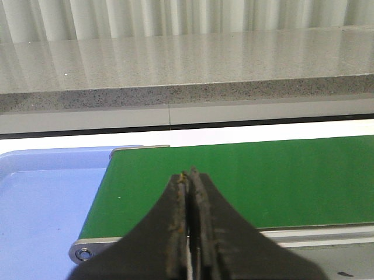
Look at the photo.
### Which of pixel <147, 97> and pixel <58, 216> is at the front, depth-wise?
A) pixel <147, 97>
B) pixel <58, 216>
B

### Give the depth of the belt @ <263, 175> relative to the camera.
A) 188mm
B) 525mm
C) 314mm
C

### How much depth separates the light blue tray @ <41, 199> from pixel <171, 19>?
A) 361mm
B) 601mm
C) 130mm
D) 217mm
B

### Less than 300mm between the lens and pixel <77, 249>?
A) No
B) Yes
B

### I want to know how far pixel <338, 197> is from the camera.
A) 2910mm
B) 280mm
C) 611mm
D) 1333mm
B

### How far into the scene is pixel <115, 177>, counting from the camera?
A) 671mm
B) 154mm
C) 1400mm
D) 321mm
D

